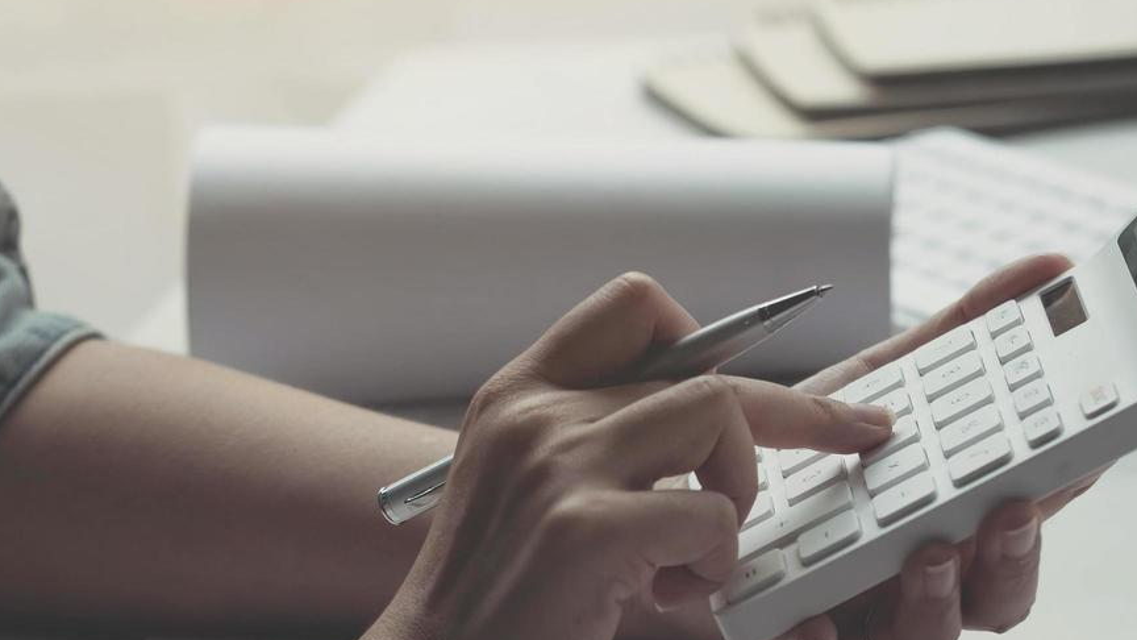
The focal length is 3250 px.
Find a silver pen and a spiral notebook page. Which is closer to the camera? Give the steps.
Silver pen: pixel (652, 368), depth ≈ 89.1 cm
Spiral notebook page: pixel (1041, 17), depth ≈ 146.1 cm
Compare the depths: 89.1 < 146.1
Closer to the camera: silver pen
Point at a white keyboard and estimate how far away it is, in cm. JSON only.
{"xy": [1082, 215], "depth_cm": 119.9}
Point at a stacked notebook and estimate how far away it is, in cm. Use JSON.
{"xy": [987, 54], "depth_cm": 141.7}
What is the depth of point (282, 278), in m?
1.096
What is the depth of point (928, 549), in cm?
86.3
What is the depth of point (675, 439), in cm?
85.3
